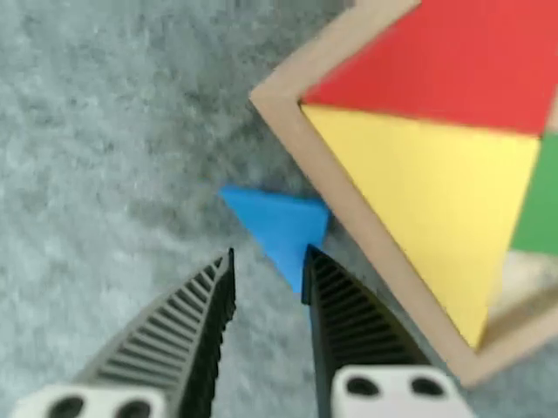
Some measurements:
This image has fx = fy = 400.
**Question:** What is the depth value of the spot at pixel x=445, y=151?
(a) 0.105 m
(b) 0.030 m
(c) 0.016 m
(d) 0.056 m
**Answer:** (a) 0.105 m

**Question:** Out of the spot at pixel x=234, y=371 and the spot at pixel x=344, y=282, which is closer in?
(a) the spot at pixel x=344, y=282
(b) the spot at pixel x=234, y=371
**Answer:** (a) the spot at pixel x=344, y=282

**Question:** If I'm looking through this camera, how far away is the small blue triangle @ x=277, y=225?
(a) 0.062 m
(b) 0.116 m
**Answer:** (b) 0.116 m

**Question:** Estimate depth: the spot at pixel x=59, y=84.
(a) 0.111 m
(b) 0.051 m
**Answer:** (a) 0.111 m

